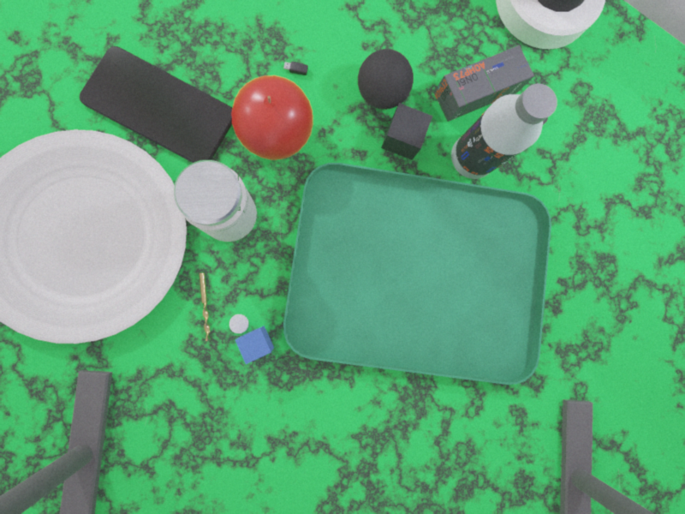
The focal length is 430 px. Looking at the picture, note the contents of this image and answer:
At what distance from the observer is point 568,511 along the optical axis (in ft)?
1.499

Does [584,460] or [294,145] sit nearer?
[294,145]

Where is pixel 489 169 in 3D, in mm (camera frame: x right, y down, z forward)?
(157, -94, 457)

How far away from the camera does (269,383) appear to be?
1.493 feet

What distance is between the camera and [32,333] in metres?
0.425

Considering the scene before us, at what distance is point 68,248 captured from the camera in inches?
17.60

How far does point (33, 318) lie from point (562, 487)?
0.584 m

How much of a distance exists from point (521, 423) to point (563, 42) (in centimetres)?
44.4

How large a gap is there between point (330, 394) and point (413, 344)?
10.4 centimetres

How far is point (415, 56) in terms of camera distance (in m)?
0.503

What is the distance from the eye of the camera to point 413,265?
47.7 centimetres

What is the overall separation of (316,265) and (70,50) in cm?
36.0

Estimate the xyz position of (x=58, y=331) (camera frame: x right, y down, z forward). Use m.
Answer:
(-0.285, 0.074, 0.429)

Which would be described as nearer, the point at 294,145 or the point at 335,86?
the point at 294,145

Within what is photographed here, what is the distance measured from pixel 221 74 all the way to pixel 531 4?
0.360m

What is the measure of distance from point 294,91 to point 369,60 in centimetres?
9.0

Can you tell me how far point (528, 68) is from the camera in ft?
1.540

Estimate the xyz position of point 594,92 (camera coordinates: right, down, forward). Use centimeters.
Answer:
(30.6, -20.0, 51.8)

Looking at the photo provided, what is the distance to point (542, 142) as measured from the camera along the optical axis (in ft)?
1.661

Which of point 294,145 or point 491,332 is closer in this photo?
point 294,145

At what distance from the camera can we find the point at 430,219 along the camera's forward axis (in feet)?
1.585
